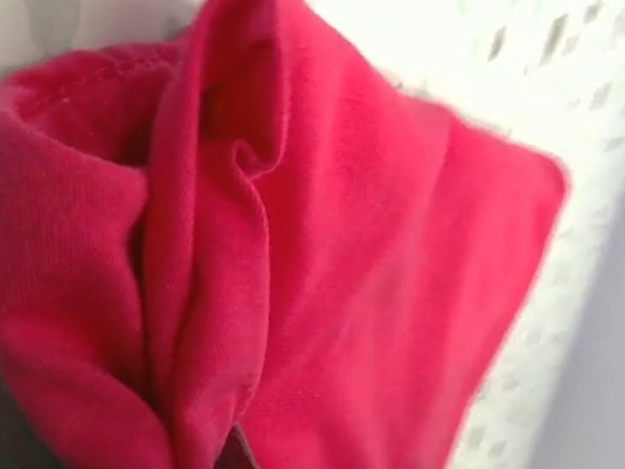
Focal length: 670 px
the depth at the pink shirt @ (324, 288)?
Answer: 15.6 centimeters
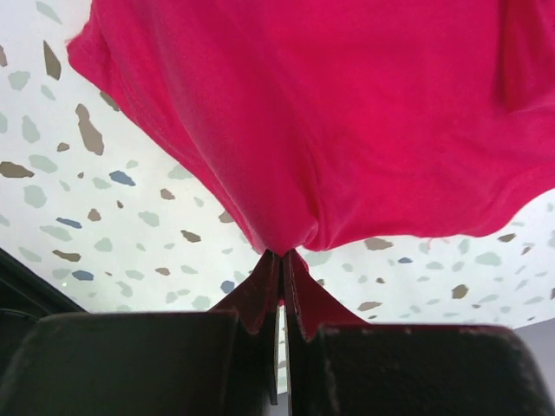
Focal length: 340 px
the depth at the cloth @ (347, 113)?
Answer: 19.8 centimeters
